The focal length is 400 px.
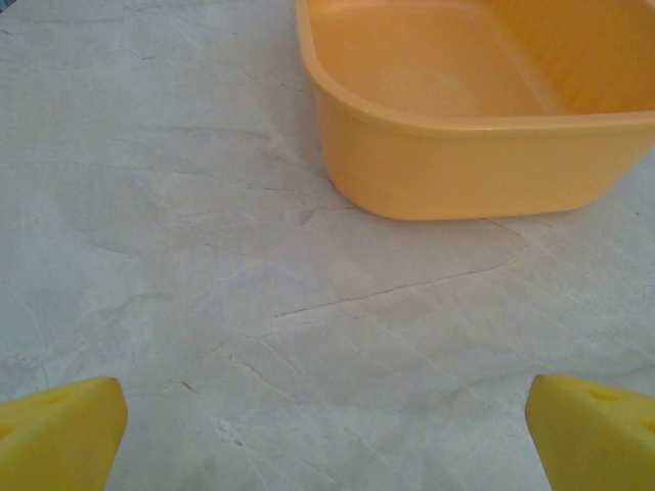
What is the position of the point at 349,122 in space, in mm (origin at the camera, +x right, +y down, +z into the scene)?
(10, -45, 144)

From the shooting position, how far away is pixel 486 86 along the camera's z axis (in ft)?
0.822

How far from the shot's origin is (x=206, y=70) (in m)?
0.262

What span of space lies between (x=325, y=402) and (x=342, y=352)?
1.9cm

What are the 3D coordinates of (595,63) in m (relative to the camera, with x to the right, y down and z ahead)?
(0.146, -0.098, 0.212)

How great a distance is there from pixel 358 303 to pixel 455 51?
0.681 feet

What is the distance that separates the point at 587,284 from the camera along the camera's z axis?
16.9 centimetres

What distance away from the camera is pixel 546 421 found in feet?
0.283

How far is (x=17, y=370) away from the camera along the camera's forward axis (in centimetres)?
14.5

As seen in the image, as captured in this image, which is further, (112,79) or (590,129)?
(112,79)

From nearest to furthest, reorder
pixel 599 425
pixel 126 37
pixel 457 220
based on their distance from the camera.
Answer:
pixel 599 425 < pixel 457 220 < pixel 126 37

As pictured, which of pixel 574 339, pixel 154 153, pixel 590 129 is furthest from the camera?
pixel 154 153

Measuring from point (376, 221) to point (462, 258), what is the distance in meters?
0.042

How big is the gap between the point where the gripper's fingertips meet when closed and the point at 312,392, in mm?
52

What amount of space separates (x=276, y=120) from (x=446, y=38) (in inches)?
5.82

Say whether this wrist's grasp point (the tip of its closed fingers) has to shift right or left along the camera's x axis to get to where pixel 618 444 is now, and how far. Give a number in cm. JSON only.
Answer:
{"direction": "right", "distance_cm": 4.9}

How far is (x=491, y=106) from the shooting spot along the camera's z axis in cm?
23.8

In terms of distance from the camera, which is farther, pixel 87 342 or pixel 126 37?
pixel 126 37

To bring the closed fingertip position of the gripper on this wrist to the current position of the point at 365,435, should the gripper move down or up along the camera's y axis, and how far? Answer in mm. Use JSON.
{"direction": "down", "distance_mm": 28}

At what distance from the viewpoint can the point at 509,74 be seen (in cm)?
25.9

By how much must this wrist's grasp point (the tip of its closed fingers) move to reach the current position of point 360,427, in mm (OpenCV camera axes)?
(12, 26, 43)

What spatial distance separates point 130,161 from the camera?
21.0 cm

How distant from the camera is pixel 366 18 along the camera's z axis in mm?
302

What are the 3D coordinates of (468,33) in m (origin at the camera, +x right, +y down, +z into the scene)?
(0.107, -0.155, 0.290)

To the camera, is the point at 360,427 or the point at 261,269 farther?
the point at 261,269

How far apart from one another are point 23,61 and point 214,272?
0.738 ft

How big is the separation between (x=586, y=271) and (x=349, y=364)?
11.3cm
